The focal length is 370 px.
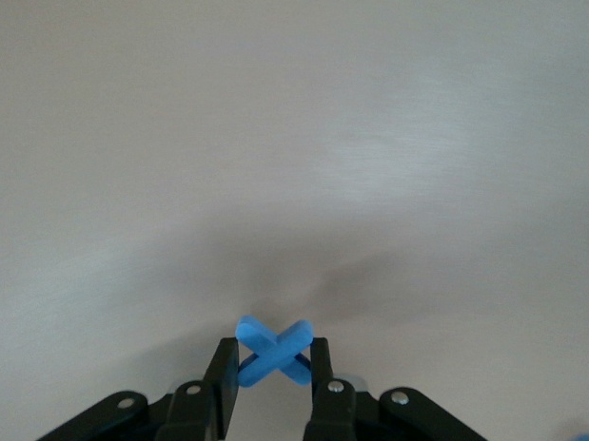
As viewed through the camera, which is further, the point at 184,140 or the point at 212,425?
the point at 184,140

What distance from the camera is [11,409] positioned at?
21.4 cm

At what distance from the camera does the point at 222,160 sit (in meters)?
0.194

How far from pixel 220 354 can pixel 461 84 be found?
0.553 ft

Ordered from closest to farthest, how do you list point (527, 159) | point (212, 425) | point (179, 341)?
point (212, 425), point (527, 159), point (179, 341)

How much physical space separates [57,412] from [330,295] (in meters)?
0.173

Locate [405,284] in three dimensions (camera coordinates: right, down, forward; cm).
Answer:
(5.7, 3.3, 18.9)

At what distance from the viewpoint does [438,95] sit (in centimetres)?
18.2

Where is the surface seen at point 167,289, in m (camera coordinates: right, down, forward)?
(-0.069, 0.038, 0.201)

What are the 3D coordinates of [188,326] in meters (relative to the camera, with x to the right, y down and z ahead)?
(-0.058, 0.058, 0.201)

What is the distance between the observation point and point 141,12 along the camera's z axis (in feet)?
0.637

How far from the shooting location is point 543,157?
0.179 m

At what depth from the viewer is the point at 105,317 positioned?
20.6 centimetres

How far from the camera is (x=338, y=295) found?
193 mm

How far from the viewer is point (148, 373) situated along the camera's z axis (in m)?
0.205

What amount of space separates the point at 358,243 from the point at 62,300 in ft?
0.554

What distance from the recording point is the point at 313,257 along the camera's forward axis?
0.632ft

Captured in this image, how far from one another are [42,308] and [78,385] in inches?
1.92

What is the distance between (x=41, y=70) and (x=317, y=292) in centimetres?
19.2

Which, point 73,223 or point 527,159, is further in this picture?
point 73,223

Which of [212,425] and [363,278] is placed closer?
[212,425]

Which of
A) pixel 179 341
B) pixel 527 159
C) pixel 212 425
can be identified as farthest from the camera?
pixel 179 341

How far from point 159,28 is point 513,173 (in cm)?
19.6
